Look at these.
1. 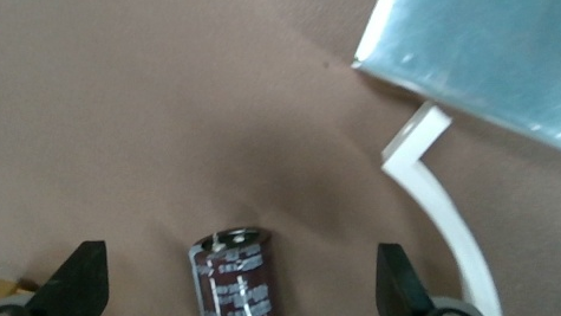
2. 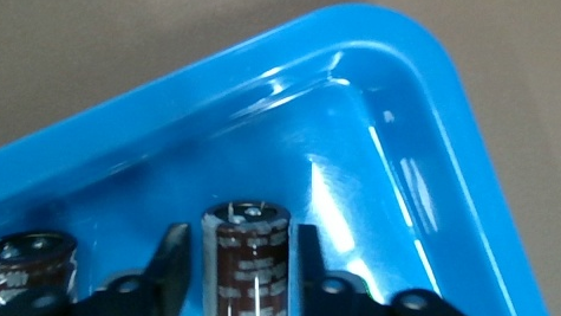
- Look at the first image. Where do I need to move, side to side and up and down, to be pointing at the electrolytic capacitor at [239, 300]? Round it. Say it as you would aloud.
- Left: zero centimetres, then down: one centimetre
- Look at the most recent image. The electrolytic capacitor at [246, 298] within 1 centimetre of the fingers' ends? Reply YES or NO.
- NO
